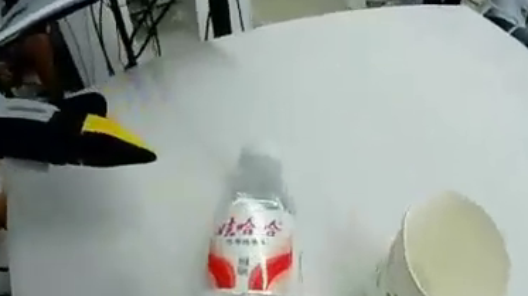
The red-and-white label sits 14.8 centimeters from the camera.
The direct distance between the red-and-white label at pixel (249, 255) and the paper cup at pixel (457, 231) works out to 11.7 centimeters.
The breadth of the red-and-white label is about 4.3 centimeters.
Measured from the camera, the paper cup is 12.6 centimeters away.
